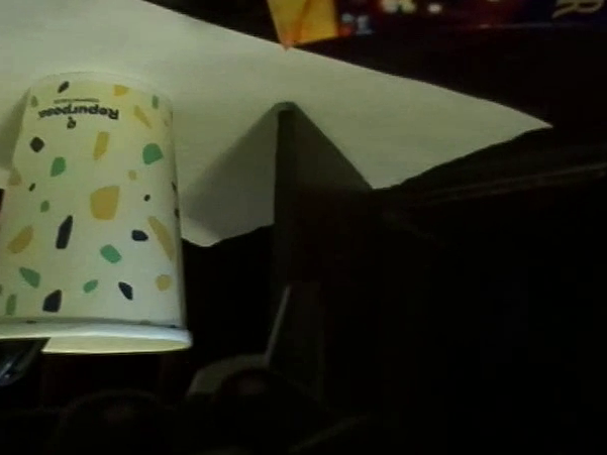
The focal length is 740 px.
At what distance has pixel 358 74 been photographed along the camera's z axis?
1.047 ft

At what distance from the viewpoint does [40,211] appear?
0.305 meters

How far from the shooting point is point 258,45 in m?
0.299

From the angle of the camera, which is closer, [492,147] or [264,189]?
[492,147]

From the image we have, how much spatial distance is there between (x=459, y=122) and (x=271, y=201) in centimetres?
16.1

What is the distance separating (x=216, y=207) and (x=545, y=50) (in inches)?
10.43

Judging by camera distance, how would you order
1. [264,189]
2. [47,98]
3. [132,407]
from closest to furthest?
[132,407]
[47,98]
[264,189]

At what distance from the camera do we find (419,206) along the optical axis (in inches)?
17.99

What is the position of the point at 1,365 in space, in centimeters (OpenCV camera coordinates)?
(-11.3, 5.2, 29.6)

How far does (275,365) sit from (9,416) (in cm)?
55.3

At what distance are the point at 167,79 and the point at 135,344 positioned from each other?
11.6cm

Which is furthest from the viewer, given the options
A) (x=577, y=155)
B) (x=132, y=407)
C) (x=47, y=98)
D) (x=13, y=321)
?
(x=577, y=155)

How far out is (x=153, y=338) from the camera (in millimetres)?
302

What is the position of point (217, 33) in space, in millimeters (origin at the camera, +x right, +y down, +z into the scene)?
(-32, -75, 289)

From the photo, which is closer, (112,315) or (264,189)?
(112,315)

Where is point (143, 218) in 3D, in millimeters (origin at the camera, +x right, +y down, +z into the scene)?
(-64, -4, 314)

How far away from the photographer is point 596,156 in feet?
1.289

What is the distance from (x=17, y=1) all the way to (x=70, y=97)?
0.053 m

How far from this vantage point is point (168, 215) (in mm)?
328

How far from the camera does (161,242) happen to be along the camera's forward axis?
319mm

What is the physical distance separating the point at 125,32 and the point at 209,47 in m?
0.032

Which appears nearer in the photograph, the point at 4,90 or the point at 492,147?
the point at 4,90

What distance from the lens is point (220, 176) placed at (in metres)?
0.451
